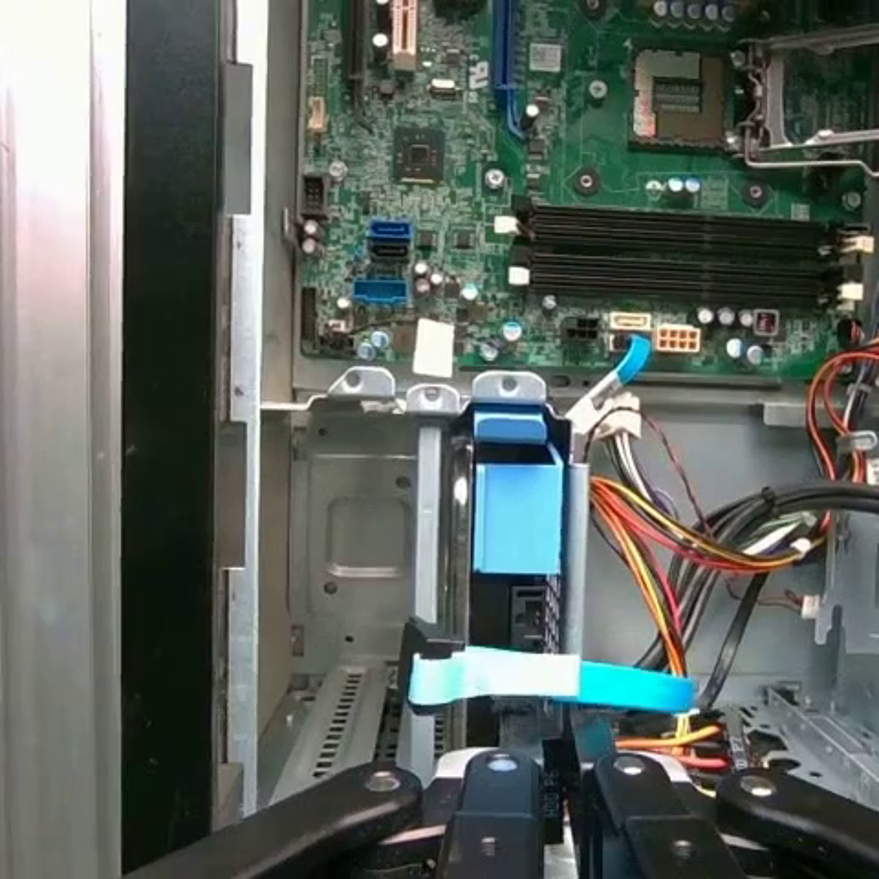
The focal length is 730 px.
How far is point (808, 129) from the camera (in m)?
0.32
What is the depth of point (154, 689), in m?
0.15
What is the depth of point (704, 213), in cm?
31.6
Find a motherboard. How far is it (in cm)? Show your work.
Position in the image: (528, 184)
Opposite edges: (301, 185), (863, 189)
Span in pixels = √((863 - 301)² + (189 - 185)²) = 562 px
Real span ≈ 24.5 cm
Depth = focal length × real span / span in pixels = 730 × 24.5 / 562 = 31.8 cm
